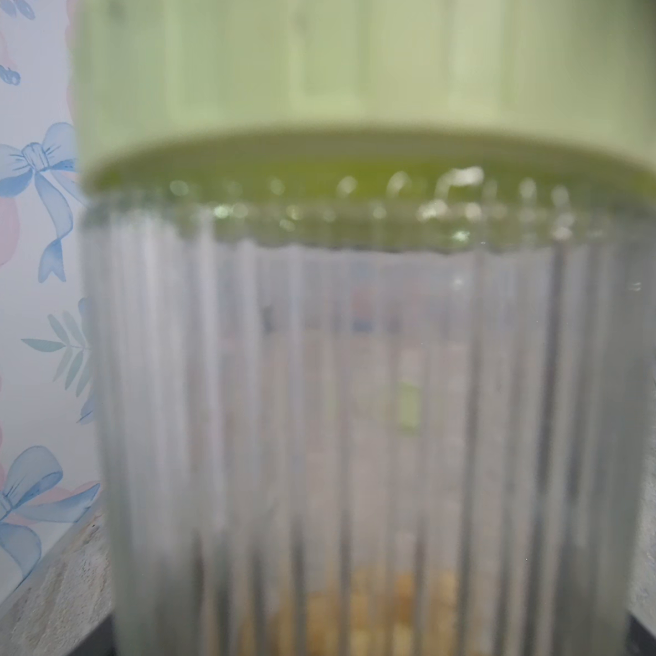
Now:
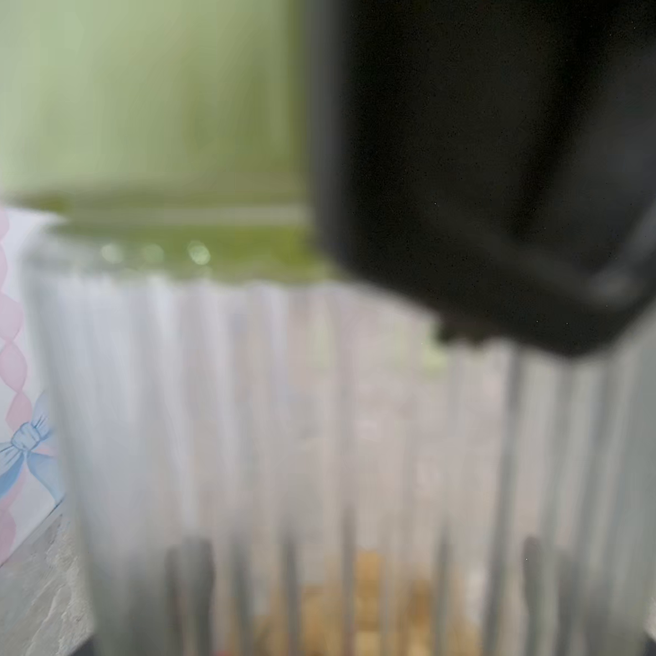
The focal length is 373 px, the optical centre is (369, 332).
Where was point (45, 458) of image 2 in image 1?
[15, 528]
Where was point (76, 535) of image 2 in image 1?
[45, 610]
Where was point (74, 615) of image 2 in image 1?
out of view
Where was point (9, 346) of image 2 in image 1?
out of view
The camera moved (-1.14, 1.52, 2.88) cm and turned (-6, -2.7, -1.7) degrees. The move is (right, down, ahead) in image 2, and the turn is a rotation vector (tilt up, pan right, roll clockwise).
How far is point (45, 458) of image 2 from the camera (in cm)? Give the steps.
In image 1: (15, 528)
Lens distortion: small, but non-square pixels can throw off triangulation
Estimated depth ≈ 47.1 cm
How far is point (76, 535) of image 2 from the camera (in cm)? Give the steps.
In image 1: (45, 610)
Lens distortion: small, but non-square pixels can throw off triangulation
Estimated depth ≈ 42.1 cm
